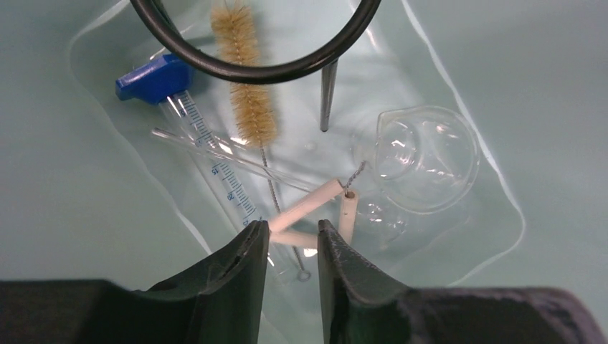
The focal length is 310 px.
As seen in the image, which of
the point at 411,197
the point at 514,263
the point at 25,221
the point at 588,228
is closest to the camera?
the point at 25,221

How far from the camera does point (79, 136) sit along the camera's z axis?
14.8 cm

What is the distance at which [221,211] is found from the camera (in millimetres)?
229

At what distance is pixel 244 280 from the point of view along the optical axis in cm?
8.5

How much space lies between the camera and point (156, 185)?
18.3 cm

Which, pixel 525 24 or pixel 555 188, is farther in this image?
pixel 555 188

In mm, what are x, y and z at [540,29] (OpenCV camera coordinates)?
(87, -55, 114)

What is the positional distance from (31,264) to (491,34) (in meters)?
0.196

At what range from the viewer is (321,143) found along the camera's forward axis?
0.225 m

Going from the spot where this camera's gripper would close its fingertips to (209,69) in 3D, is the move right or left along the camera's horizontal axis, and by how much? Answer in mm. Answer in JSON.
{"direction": "left", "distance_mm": 22}

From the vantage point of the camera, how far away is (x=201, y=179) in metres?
0.226

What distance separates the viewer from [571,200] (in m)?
0.153

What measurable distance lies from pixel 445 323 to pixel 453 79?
0.179 m

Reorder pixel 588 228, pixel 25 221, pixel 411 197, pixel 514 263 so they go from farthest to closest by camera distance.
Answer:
pixel 411 197
pixel 514 263
pixel 588 228
pixel 25 221

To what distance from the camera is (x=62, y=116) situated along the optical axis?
0.146 m

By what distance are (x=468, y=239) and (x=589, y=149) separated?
0.120 metres

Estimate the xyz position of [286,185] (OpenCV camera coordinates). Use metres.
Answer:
(-0.017, 0.008, 0.230)

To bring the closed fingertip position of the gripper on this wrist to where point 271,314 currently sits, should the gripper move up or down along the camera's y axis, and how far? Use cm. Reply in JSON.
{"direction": "down", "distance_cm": 8.9}

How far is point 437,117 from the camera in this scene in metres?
0.211

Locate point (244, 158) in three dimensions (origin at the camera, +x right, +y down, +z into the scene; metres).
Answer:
(-0.047, -0.012, 0.224)

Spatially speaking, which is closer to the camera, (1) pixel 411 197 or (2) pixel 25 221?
(2) pixel 25 221

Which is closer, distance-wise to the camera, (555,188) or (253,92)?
(555,188)

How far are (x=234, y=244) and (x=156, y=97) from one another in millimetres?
121

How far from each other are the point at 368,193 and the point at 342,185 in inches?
1.24

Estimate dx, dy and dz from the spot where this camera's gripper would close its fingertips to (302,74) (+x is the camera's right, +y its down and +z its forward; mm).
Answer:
(6, -56, -53)

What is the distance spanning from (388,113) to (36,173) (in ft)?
0.648

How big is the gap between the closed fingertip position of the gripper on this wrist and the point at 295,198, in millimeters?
84
